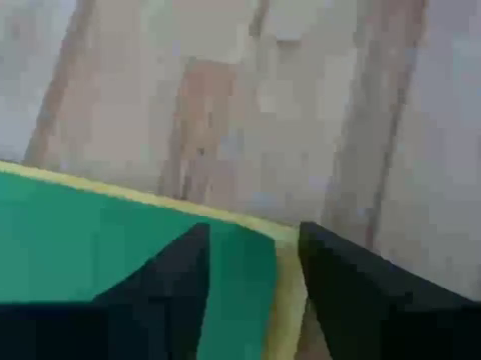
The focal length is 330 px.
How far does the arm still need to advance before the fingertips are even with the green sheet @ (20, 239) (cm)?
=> 2.3
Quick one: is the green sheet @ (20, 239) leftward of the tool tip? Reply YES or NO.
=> YES.
